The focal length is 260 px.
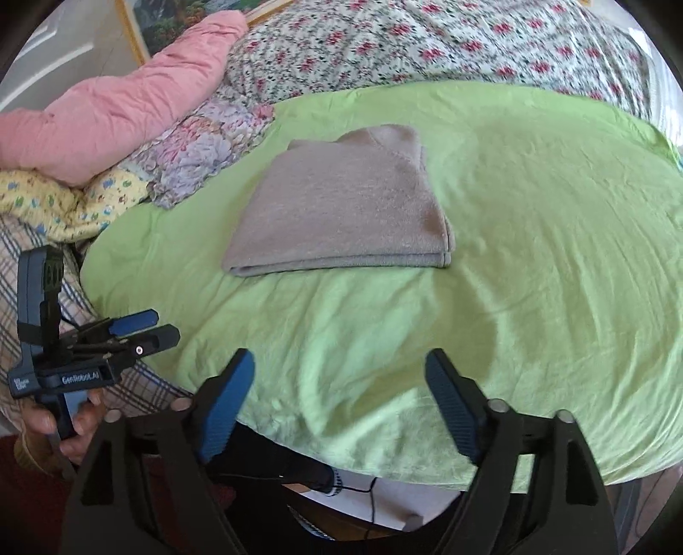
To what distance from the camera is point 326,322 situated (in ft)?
0.715

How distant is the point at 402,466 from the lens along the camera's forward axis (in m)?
0.156

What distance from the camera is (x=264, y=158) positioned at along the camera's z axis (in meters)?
0.602

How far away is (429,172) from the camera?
0.354m

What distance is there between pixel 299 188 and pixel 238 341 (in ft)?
0.603

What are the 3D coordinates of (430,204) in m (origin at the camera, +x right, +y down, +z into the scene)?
(0.089, -0.076, 0.235)

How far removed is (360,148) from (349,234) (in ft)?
0.594

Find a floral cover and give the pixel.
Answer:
[427,47]

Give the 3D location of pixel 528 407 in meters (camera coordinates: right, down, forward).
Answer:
(0.114, 0.074, 0.114)

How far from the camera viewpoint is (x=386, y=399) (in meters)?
0.164

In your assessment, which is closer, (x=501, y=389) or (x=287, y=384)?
(x=501, y=389)

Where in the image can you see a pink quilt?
[120, 103]

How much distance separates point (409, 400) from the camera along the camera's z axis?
0.157 meters

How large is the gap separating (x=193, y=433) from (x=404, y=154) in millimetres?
356

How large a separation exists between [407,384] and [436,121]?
550 millimetres

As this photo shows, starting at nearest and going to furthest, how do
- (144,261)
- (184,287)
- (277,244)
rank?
(277,244) → (184,287) → (144,261)

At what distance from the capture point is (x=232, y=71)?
59.8 cm

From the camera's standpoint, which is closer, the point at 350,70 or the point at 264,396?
the point at 264,396

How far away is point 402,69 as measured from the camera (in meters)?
0.481

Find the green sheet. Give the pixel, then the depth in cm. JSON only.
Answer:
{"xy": [534, 256], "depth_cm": 18.5}
